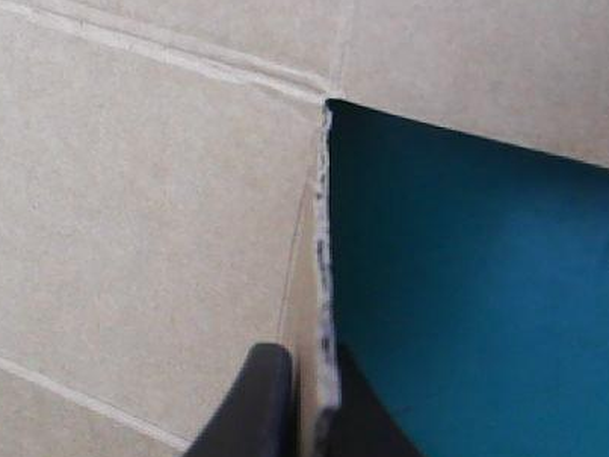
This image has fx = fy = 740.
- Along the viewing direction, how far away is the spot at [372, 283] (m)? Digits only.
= 0.183
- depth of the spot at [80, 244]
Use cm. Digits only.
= 21.7
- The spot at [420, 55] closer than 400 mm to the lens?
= Yep
